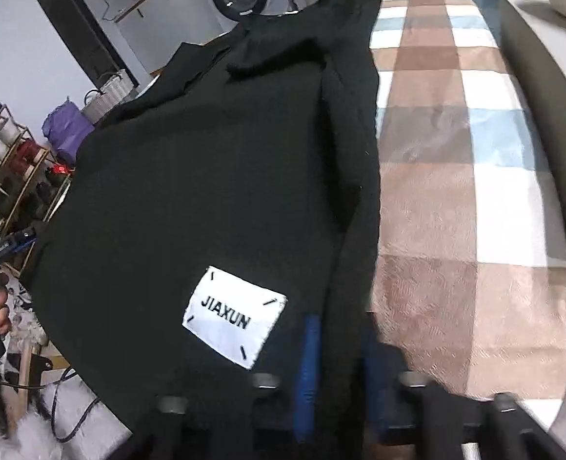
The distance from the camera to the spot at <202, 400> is 7 centimetres.
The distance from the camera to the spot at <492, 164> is 16 centimetres.
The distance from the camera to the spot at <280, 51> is 33 centimetres.
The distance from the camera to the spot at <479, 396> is 9 centimetres.
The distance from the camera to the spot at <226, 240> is 20 centimetres.
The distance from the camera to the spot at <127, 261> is 24 centimetres.
